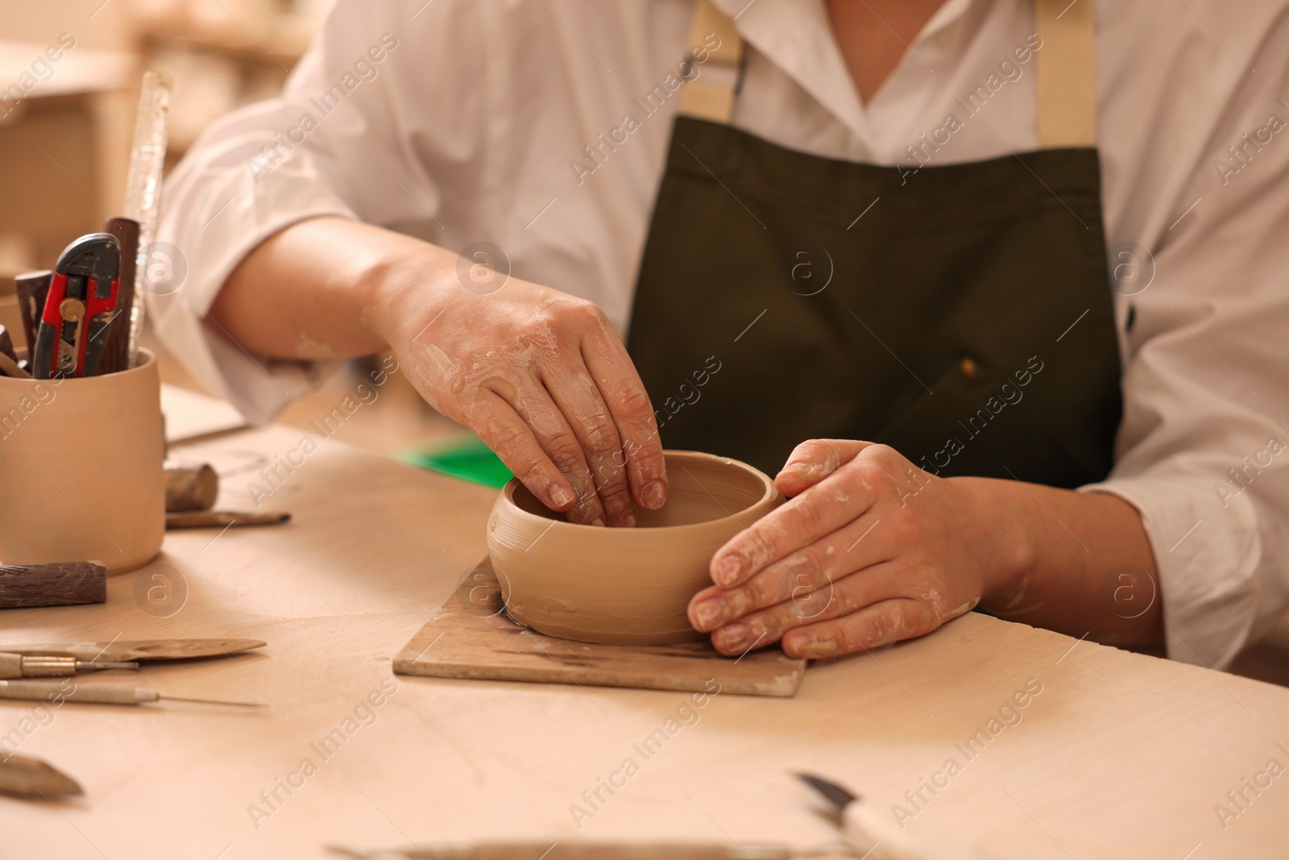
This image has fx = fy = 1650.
Is the width of the wet clay bowl at (624, 560) above 200 millimetres?
no
How far does the camera sit from the carving tool at (145, 186) (millimetres)?
about 875 millimetres
Find the distance between the wooden stick at (122, 297) and the camera. I need it in millimetres.
about 838 millimetres
